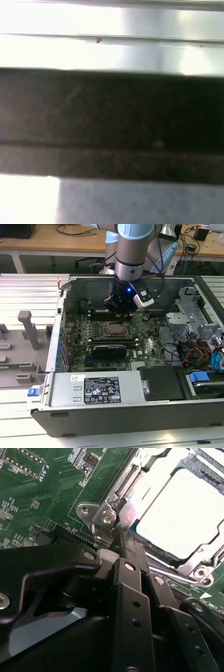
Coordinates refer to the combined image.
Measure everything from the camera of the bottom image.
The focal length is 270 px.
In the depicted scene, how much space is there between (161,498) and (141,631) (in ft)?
0.289

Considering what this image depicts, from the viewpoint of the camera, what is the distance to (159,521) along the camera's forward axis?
154 mm

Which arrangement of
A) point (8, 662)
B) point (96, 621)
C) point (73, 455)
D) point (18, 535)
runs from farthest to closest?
point (18, 535) > point (73, 455) > point (96, 621) > point (8, 662)

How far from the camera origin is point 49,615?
0.349ft

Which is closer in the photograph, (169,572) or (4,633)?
(4,633)

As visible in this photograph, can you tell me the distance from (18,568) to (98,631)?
3.1cm

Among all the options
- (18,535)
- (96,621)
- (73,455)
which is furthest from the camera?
(18,535)

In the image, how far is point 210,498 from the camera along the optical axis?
148 mm

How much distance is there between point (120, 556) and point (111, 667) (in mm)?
73

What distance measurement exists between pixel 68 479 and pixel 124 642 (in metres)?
0.104

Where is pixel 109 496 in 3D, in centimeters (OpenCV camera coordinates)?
(-0.1, -3.5, 14.8)

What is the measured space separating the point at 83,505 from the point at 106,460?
28 millimetres

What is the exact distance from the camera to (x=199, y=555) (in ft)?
0.551

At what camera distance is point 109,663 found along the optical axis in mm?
65

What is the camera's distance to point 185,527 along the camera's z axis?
0.513 feet

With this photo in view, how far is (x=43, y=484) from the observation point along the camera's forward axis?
0.489 feet

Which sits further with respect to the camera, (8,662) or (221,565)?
(221,565)

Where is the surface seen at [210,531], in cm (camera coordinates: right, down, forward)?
(5.7, -1.7, 16.0)

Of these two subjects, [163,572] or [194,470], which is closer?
[194,470]

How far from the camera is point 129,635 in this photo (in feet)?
0.248

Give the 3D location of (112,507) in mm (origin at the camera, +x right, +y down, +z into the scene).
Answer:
(0, -29, 152)

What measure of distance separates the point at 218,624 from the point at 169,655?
3.8 cm

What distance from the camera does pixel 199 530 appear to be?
0.158 metres
